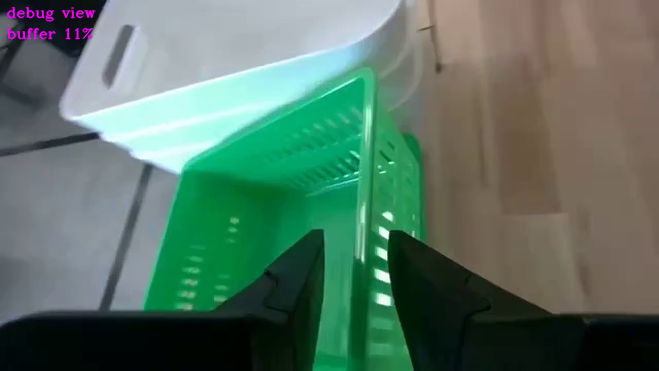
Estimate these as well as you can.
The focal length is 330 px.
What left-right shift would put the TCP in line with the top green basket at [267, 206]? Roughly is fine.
Estimate: 6cm to the left.

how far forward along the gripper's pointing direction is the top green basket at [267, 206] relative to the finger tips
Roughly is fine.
Around 14cm forward.

